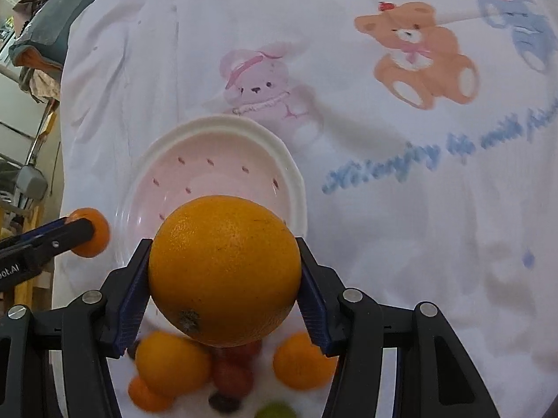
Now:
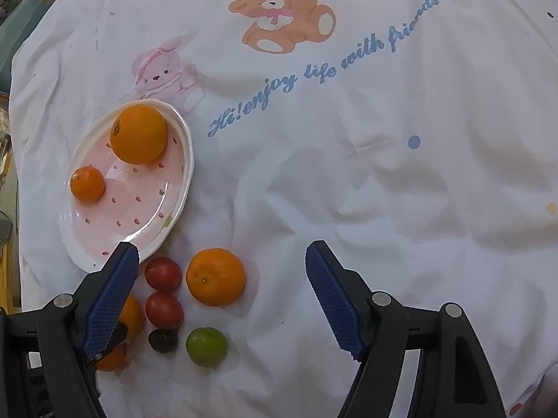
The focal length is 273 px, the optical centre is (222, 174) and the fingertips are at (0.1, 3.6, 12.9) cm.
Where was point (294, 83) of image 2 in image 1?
[438, 158]
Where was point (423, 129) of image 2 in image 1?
[540, 249]
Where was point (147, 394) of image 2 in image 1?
out of view
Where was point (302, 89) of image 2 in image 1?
[445, 169]
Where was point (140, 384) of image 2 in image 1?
out of view
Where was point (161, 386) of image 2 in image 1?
out of view
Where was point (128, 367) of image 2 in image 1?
[174, 412]
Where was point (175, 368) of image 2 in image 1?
out of view
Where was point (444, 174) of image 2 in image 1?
[540, 297]
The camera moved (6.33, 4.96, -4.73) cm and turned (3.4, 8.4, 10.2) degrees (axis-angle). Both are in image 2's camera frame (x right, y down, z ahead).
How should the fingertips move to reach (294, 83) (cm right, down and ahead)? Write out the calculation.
In image 1: (438, 158)
Lens distortion: too large to triangulate
Depth ≈ 21.6 cm
Right of the camera ≈ 6.1 cm
Down from the camera ≈ -7.7 cm
Offset = (right, down, depth) − fingertips = (6.1, -7.7, 21.6) − (0.1, 3.6, 12.9) = (6.0, -11.3, 8.7) cm
Would closing now pinch that exact spot? no
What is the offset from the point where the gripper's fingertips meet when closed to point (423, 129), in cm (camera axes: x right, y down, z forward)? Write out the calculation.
In image 1: (540, 249)
Lens distortion: too large to triangulate
Depth ≈ 15.6 cm
Right of the camera ≈ 14.6 cm
Down from the camera ≈ -3.2 cm
Offset = (right, down, depth) − fingertips = (14.6, -3.2, 15.6) − (0.1, 3.6, 12.9) = (14.5, -6.8, 2.7) cm
Would closing now pinch that exact spot? no
